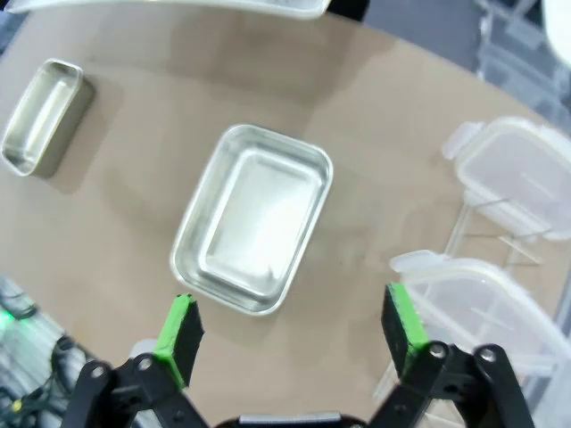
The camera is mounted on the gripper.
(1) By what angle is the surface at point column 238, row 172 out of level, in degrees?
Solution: around 1°
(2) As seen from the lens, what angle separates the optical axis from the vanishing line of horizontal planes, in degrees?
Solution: around 81°
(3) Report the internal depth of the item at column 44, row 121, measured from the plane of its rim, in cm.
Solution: around 5.4 cm
